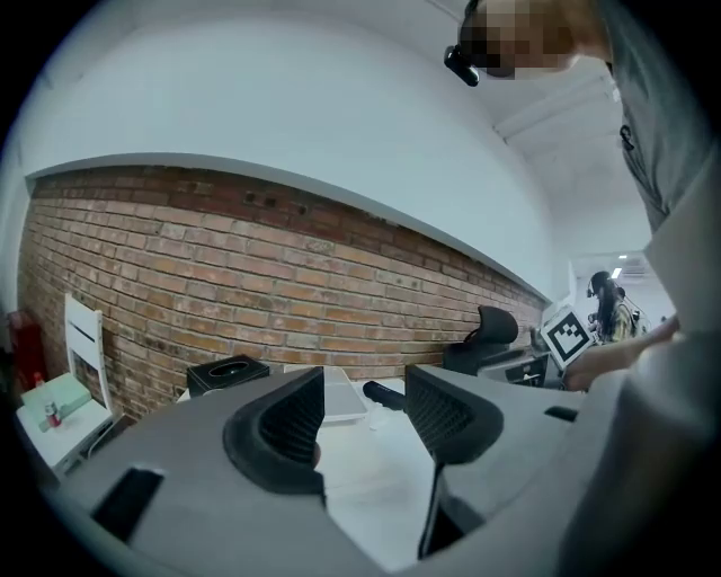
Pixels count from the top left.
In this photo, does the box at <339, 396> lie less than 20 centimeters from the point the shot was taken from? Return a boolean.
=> false
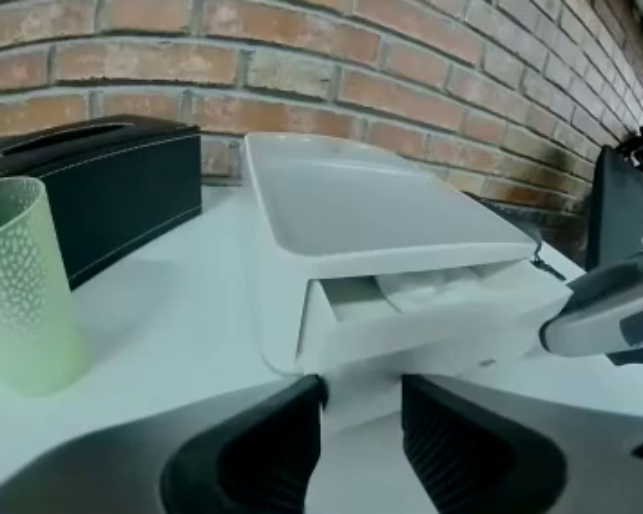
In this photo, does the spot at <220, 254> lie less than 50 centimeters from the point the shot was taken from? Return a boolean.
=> true
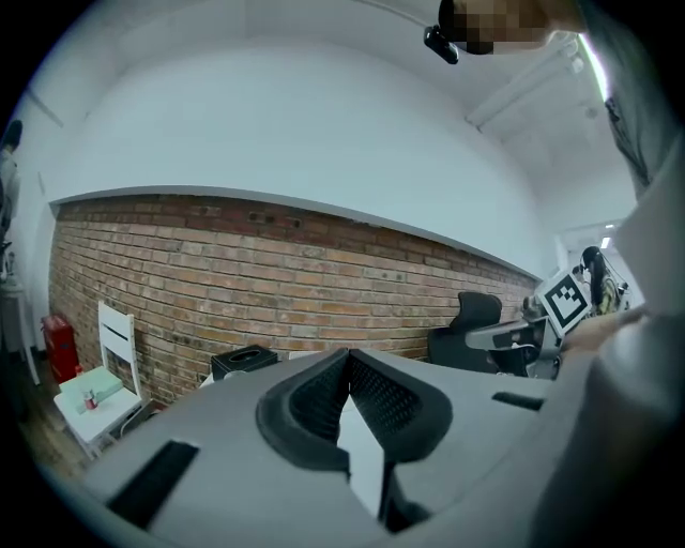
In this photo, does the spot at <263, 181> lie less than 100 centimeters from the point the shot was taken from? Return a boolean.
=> true
